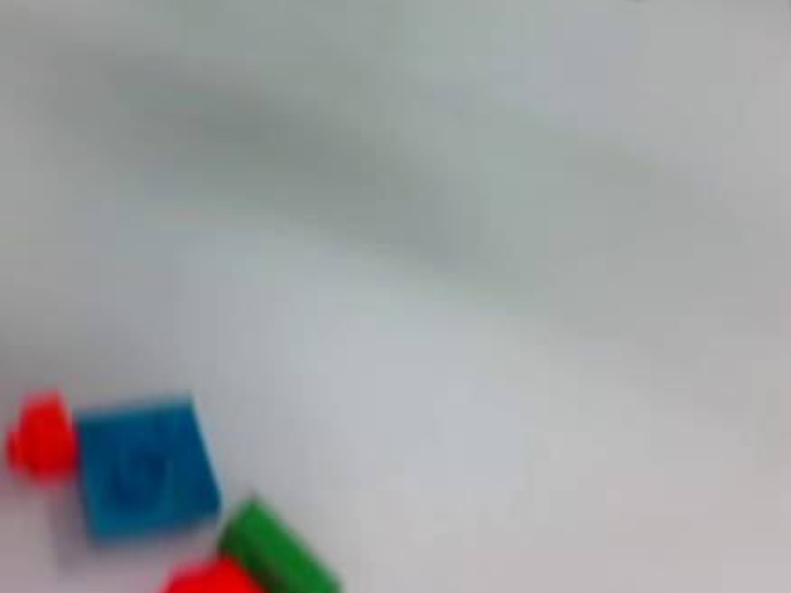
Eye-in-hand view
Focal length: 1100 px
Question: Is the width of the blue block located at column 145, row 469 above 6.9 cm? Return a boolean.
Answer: false

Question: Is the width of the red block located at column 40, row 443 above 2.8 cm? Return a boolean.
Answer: false

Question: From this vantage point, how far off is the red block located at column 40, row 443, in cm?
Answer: 26.8

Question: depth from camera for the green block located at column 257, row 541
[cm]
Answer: 24.8

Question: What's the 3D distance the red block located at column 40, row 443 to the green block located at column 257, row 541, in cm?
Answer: 5.9

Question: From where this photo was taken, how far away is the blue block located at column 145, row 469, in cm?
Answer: 27.0

